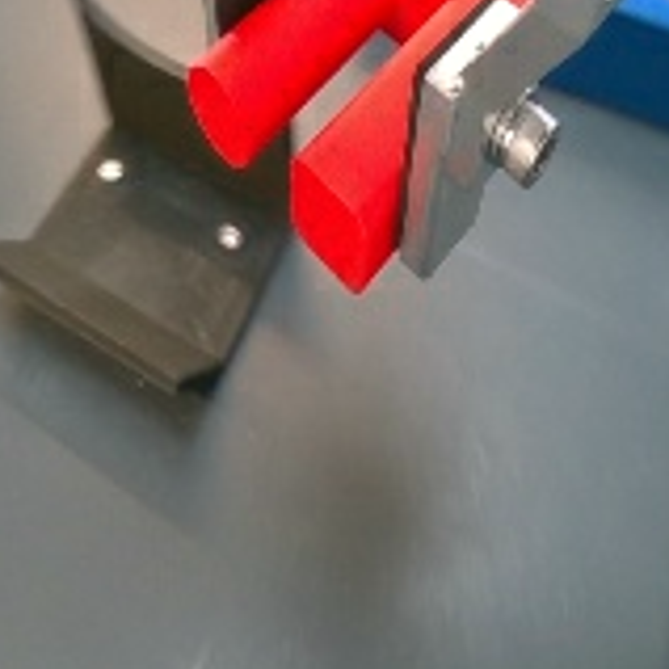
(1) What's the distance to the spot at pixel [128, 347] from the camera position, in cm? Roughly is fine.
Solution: about 27 centimetres
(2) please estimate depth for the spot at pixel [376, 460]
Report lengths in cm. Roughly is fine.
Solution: about 29 centimetres
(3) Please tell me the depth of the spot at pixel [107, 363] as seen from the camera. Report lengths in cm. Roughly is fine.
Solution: about 31 centimetres
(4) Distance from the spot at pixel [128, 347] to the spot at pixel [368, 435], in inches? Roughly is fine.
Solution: about 4 inches
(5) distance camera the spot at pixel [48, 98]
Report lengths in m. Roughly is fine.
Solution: about 0.38 metres
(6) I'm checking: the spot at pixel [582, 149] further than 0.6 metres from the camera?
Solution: no
